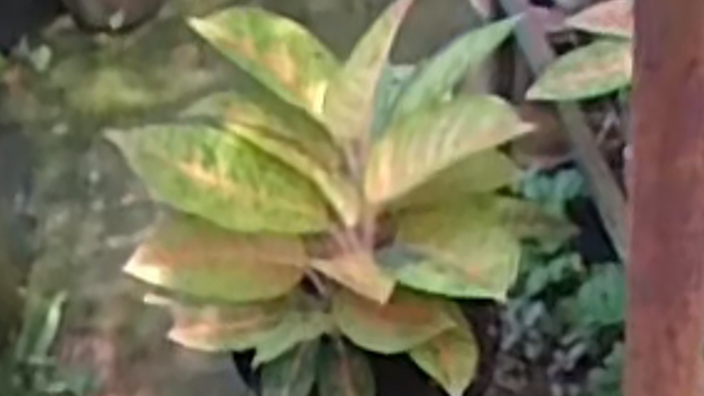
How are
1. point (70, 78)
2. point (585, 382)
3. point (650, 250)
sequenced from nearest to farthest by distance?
point (650, 250) → point (585, 382) → point (70, 78)

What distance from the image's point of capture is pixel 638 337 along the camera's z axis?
1010 millimetres

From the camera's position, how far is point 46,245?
2165 mm

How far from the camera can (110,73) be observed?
8.191ft

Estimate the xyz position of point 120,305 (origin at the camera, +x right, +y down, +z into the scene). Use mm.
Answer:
(-342, 159, 2081)

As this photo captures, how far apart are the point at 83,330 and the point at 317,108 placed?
679mm

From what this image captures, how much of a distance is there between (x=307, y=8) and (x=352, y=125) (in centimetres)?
126.6

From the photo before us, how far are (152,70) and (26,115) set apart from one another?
0.884ft

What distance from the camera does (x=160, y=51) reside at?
2646 mm

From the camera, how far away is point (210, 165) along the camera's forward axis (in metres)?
1.467

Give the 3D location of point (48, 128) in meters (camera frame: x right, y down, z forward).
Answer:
(-0.513, -0.117, 2.399)

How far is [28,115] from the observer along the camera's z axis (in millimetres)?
2374

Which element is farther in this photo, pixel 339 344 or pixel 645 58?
pixel 339 344

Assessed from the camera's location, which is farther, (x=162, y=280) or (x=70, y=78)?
(x=70, y=78)

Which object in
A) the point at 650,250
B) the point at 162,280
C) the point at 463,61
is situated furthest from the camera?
the point at 463,61

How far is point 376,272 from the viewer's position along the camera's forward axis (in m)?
1.438

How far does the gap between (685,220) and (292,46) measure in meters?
0.695

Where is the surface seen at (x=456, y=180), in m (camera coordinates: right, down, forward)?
(0.113, -0.019, 1.503)

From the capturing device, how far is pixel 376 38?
1485 mm

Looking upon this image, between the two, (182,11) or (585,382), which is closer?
(585,382)

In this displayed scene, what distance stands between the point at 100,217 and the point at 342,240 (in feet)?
2.619

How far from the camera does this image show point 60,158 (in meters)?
2.375

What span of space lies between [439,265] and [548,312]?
0.680 m
